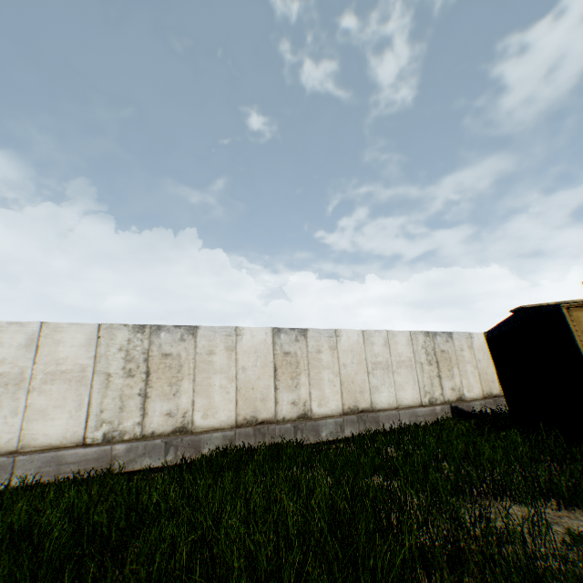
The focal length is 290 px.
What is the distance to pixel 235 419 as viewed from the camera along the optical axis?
27.9 ft

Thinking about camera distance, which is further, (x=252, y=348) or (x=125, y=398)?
(x=252, y=348)

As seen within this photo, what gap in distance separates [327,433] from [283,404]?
69.8 inches

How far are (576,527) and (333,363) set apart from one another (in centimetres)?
685

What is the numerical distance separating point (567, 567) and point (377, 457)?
409cm

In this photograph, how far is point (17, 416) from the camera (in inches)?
262

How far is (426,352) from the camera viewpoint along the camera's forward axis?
12234 mm

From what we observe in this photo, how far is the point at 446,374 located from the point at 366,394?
4291 mm

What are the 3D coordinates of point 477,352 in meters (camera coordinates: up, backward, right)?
(-2.81, -13.52, 8.64)

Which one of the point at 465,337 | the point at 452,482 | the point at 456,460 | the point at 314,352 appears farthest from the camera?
the point at 465,337

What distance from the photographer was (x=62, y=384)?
23.4ft

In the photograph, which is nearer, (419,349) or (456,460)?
(456,460)

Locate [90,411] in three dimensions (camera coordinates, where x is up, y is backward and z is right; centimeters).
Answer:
(-296, -721, -497)

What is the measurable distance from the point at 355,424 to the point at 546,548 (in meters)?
6.53

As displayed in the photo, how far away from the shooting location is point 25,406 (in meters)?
6.75

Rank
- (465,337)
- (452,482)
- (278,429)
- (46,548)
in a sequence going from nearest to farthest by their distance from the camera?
(46,548), (452,482), (278,429), (465,337)

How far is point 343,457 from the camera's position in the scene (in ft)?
23.1

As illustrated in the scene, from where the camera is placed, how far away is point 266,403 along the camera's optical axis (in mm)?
8992

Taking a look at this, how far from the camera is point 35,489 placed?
5.07 m

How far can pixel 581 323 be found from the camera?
698 centimetres

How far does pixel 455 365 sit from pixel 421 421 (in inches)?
147

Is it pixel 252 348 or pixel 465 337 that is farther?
pixel 465 337

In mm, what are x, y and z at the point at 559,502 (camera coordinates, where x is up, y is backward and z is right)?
(-3510, -4852, 4465)
